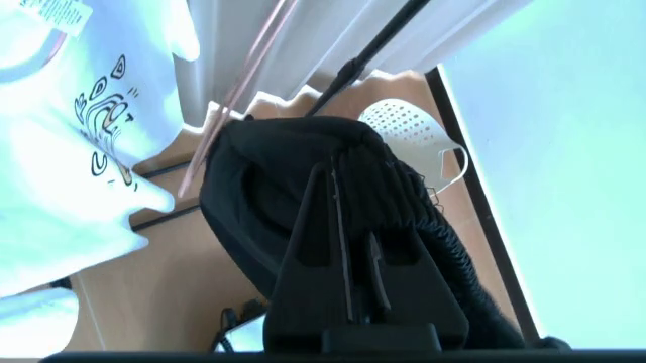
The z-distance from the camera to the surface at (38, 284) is 35.2 cm.
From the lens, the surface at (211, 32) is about 75.5 cm away.
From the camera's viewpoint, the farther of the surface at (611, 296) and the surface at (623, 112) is the surface at (611, 296).
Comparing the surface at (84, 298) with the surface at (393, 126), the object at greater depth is the surface at (393, 126).
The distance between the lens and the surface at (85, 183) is 38.0 cm.
